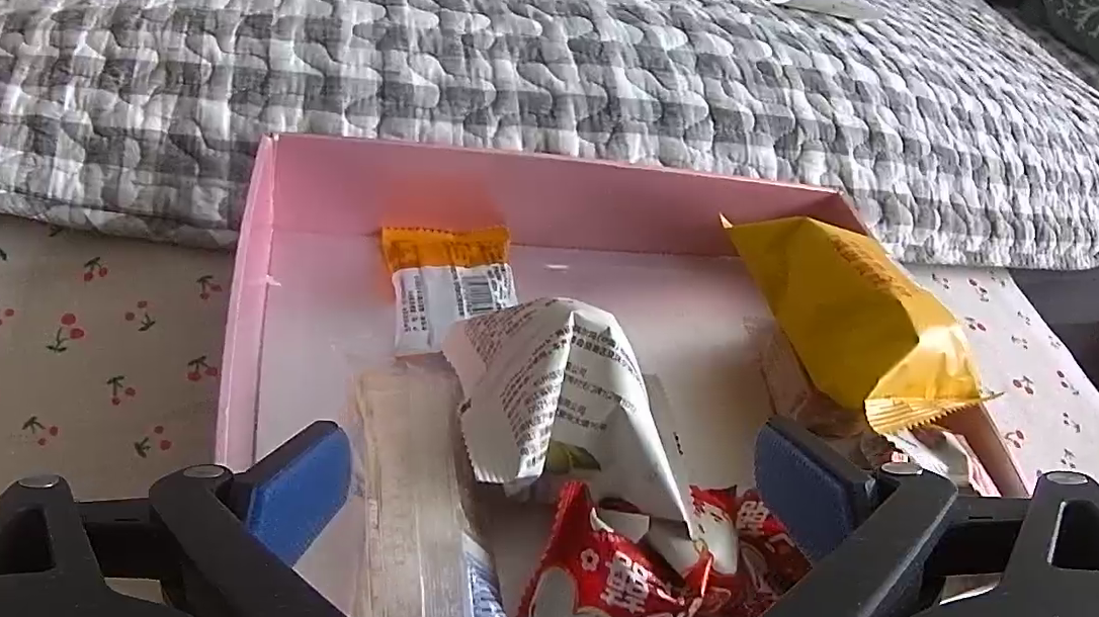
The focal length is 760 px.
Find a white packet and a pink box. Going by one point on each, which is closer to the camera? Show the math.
White packet: at (556, 401), depth ~ 18.6 cm
Pink box: at (635, 241), depth ~ 32.3 cm
Compare the depths: 18.6 < 32.3
Answer: white packet
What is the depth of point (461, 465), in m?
0.20
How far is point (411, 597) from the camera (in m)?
0.16
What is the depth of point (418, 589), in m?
0.17
